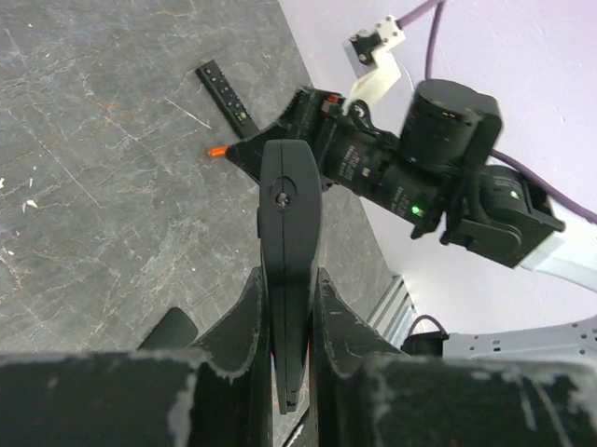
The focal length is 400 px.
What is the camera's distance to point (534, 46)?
0.639m

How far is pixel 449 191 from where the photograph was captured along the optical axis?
338 mm

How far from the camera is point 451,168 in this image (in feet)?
1.056

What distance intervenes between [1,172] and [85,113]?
0.321ft

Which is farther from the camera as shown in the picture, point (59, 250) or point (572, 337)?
point (572, 337)

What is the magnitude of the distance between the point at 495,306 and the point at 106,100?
753mm

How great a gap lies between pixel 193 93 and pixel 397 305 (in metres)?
0.556

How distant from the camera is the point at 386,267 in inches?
32.34

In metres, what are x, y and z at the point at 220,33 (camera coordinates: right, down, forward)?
(-0.112, -0.272, 0.576)

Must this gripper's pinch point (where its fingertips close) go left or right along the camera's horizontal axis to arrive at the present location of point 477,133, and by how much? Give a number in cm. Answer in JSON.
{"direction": "right", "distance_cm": 13.6}

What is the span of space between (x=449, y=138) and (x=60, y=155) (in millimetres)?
315

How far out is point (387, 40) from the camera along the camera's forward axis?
33.7 centimetres

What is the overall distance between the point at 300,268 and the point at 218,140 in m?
0.440

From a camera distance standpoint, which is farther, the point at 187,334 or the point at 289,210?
the point at 187,334

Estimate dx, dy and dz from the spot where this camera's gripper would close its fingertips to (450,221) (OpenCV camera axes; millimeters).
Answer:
(131, -21, 193)

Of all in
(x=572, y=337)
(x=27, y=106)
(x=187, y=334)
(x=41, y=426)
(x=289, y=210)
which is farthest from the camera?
(x=572, y=337)

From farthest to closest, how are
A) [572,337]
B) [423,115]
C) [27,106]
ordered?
[572,337], [27,106], [423,115]

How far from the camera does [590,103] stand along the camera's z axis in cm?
62.8

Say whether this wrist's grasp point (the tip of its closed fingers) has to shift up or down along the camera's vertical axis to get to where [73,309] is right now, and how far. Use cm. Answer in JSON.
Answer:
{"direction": "down", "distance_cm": 4.8}

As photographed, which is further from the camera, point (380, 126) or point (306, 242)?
point (380, 126)

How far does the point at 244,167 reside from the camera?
40.5cm

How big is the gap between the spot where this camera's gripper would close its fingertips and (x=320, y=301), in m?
0.044

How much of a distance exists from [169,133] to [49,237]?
0.179 meters

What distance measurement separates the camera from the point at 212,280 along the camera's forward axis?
0.434 m

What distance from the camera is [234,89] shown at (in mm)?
566

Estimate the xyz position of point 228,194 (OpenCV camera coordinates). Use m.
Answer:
(-0.086, -0.036, 0.495)

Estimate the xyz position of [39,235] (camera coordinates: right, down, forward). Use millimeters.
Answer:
(-198, 9, 306)
